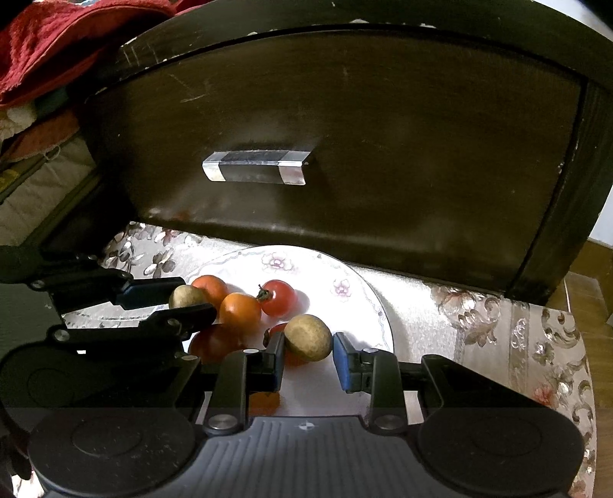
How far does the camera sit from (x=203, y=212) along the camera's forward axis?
0.941 ft

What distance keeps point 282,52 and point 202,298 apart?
0.551 feet

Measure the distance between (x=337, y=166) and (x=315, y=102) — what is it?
50mm

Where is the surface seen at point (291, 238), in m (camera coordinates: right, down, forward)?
(-0.016, -0.030, 0.266)

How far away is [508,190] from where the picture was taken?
0.497 ft

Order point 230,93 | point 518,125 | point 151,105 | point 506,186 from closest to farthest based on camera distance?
point 518,125
point 506,186
point 230,93
point 151,105

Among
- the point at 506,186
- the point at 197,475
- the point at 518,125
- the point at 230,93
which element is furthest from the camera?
the point at 230,93

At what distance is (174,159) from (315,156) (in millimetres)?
147

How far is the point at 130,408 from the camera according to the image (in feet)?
0.176

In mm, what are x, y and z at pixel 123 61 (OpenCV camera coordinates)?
(-167, -189, 163)

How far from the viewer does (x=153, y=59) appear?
0.521 feet

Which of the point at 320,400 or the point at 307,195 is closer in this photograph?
the point at 320,400

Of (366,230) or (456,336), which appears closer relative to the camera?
(456,336)

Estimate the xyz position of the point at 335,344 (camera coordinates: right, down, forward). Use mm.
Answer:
(12, 34, 129)

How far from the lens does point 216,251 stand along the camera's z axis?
28.0 centimetres

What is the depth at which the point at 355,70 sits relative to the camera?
13.7 cm

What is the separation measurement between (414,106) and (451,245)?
112 millimetres

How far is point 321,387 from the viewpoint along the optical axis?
17.4 cm

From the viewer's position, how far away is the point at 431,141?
0.153 m

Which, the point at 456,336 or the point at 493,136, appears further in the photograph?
the point at 456,336

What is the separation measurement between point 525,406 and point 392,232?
17.9 centimetres

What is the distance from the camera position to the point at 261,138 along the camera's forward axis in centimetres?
19.7

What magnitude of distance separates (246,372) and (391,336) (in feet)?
0.346
